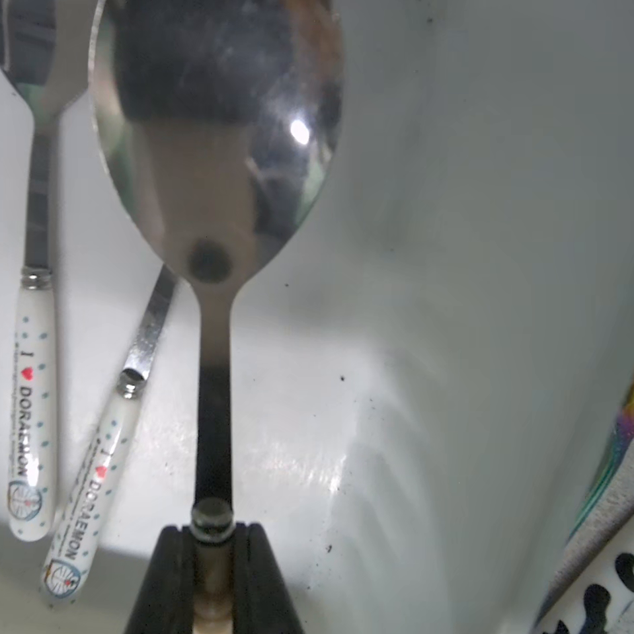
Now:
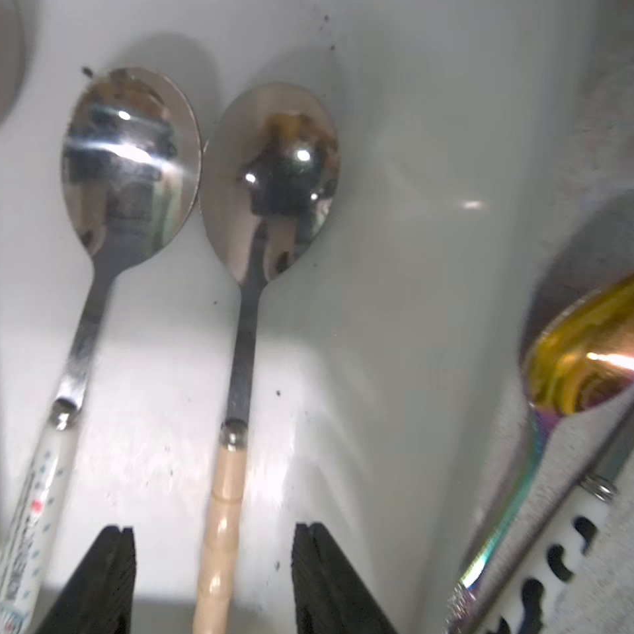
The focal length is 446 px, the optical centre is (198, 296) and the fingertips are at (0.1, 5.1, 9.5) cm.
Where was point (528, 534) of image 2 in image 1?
[595, 540]
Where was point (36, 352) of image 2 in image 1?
[106, 321]
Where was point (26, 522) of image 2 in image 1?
[89, 485]
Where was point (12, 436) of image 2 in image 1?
[77, 401]
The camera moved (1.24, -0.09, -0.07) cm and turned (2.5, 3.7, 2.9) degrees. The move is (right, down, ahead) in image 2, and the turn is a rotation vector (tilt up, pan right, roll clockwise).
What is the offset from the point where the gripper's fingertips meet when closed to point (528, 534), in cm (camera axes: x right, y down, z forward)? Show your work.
Match in image 1: (595, 540)
Lens distortion: small
With the camera's turn undone = (595, 540) rotated by (-2.5, -3.7, -2.9) degrees = (566, 532)
Shift in x = 566 − 528 = 38 px
Pixels from centre = 566 − 198 = 368 px
Depth = (focal length × move right − pixels from centre × move ahead) ÷ shift = (446 × 1.24 − 368 × (-0.07)) ÷ 38 = (553.04 − (-25.76)) ÷ 38 = 578.8 ÷ 38 = 15.2 cm
Right of the camera ≈ 11.3 cm
Down from the camera ≈ 7.6 cm
Offset = (right, down, depth) − fingertips = (11.3, 7.6, 15.2) − (0.1, 5.1, 9.5) = (11.2, 2.5, 5.7) cm
If I closed now, would that point be between the fingertips? no
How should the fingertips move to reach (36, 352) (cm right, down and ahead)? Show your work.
Match in image 1: (106, 321)
Lens distortion: small
With the camera's turn undone = (106, 321) rotated by (-2.5, -3.7, -2.9) degrees = (77, 347)
Shift in x = 77 − 36 = 41 px
Pixels from centre = 77 − 198 = -121 px
Depth = (focal length × move right − pixels from centre × move ahead) ÷ shift = (446 × 1.24 − (-121) × (-0.07)) ÷ 41 = (553.04 − 8.47) ÷ 41 = 544.57 ÷ 41 = 13.3 cm
Right of the camera ≈ -4.8 cm
Down from the camera ≈ 1.5 cm
Offset = (right, down, depth) − fingertips = (-4.8, 1.5, 13.3) − (0.1, 5.1, 9.5) = (-4.9, -3.6, 3.8) cm
If I closed now, would that point be between the fingertips? no
